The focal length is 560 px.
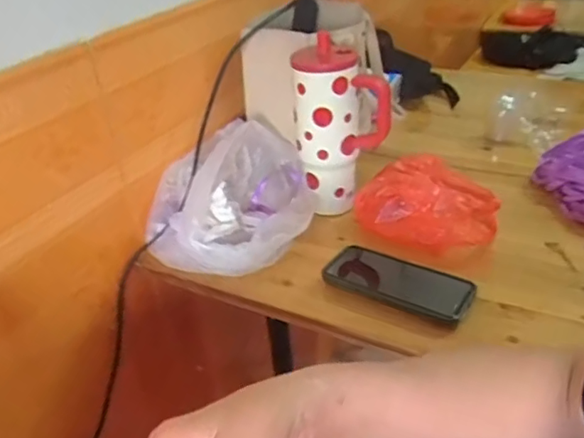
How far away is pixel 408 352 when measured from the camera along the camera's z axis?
566 mm

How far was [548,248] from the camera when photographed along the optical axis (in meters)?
0.687

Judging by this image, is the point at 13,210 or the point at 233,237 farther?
the point at 233,237

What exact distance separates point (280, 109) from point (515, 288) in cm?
42.4

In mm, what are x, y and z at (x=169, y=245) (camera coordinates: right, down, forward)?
(-156, 34, 715)

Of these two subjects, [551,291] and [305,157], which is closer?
[551,291]

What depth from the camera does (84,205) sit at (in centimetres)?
67.8

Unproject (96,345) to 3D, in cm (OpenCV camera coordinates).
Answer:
(-24.7, 16.0, 71.0)

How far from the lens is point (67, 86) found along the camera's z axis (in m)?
0.600

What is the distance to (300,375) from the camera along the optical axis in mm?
351

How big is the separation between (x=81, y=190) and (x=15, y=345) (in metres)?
0.195

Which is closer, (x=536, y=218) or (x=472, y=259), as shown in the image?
(x=472, y=259)

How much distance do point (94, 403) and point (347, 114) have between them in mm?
494

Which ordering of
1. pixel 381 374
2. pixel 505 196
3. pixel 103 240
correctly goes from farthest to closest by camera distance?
pixel 505 196, pixel 103 240, pixel 381 374

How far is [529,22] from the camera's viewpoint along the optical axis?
7.576 feet

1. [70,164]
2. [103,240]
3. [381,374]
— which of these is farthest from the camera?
[103,240]

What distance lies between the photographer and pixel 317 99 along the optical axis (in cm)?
68.5

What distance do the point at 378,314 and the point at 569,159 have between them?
0.389m

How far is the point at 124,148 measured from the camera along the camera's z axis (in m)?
0.721

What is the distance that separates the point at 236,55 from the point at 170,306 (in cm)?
40.6

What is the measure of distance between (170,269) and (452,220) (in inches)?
14.19

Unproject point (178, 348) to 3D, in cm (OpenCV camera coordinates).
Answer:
(-18.4, 21.1, 91.2)

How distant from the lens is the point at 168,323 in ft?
2.941
